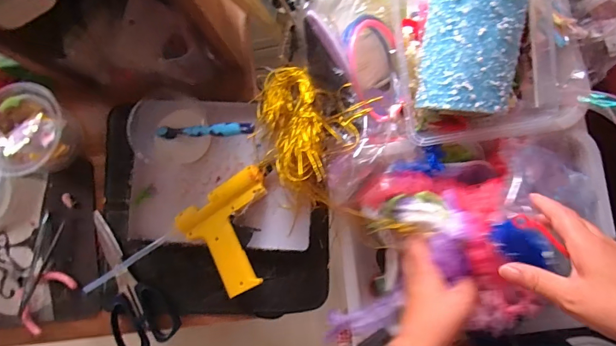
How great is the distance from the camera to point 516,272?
0.306 m

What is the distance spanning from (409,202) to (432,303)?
110mm

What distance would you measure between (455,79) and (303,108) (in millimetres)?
168

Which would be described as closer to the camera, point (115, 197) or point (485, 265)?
point (485, 265)

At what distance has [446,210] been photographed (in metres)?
0.389

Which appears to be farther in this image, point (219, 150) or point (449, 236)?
point (219, 150)

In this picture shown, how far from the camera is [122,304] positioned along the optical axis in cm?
46.9

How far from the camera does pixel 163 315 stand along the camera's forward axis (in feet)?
1.530

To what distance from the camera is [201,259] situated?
457 mm

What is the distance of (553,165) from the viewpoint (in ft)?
1.279

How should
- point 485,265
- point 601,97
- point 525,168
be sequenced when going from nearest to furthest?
1. point 485,265
2. point 525,168
3. point 601,97

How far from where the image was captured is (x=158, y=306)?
1.540 ft

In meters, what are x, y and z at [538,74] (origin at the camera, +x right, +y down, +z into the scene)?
(0.255, -0.109, 0.399)

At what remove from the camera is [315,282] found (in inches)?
18.30

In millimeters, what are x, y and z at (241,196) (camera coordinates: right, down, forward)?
(-81, 29, 446)

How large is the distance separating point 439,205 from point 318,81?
0.189 m

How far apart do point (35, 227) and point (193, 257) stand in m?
0.230

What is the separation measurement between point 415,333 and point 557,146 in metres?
0.289

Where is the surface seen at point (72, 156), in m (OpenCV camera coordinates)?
(-0.320, -0.022, 0.511)

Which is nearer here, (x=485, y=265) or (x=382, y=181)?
(x=485, y=265)

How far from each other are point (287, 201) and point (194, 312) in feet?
0.599

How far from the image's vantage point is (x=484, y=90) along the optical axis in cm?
36.9

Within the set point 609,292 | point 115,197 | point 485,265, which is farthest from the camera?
point 115,197
